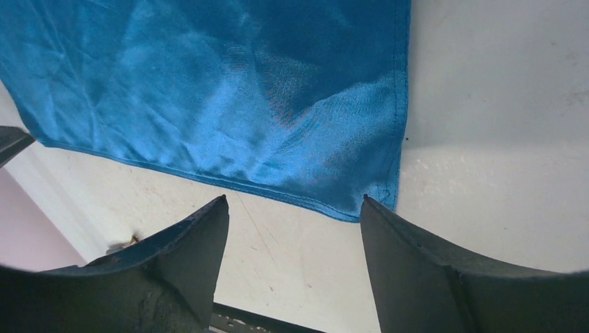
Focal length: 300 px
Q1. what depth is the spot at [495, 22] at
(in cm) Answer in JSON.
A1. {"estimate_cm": 11.2}

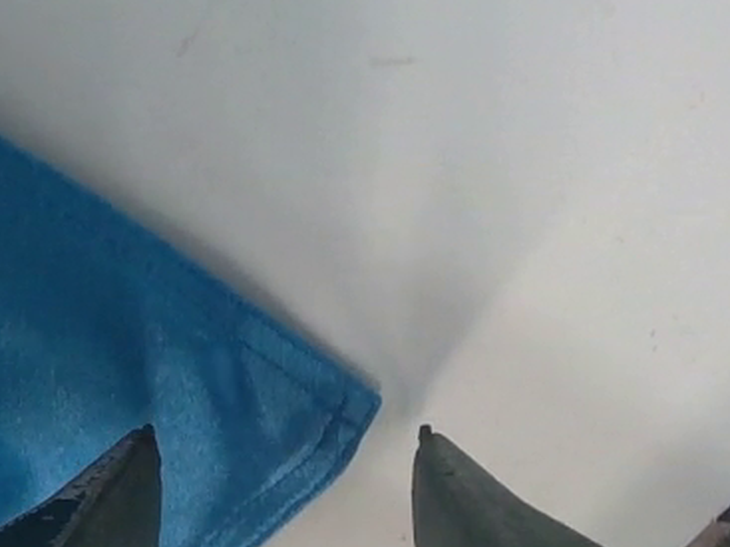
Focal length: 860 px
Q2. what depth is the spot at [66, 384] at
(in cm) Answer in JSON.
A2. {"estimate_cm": 14.7}

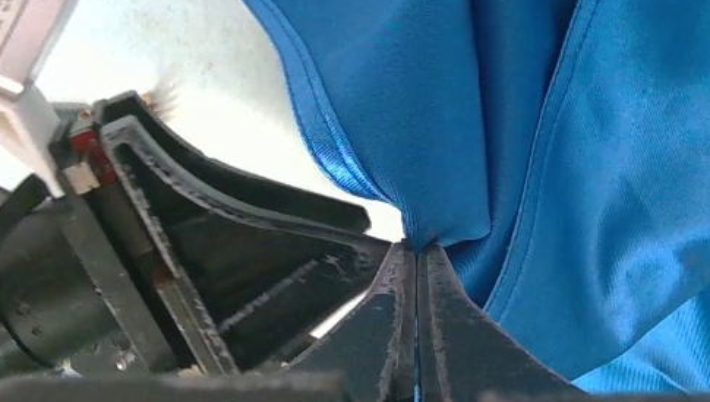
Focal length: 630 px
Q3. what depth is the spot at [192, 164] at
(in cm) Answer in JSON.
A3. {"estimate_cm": 27.2}

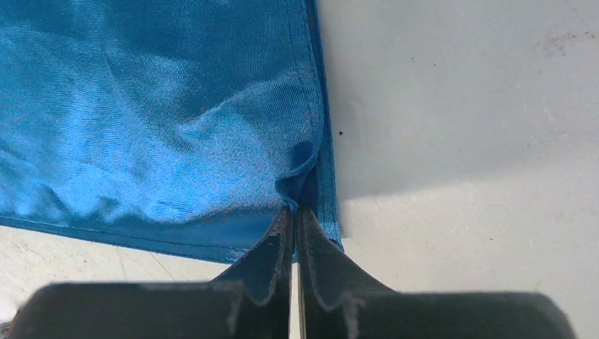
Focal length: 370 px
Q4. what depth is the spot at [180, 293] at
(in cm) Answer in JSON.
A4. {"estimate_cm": 3.3}

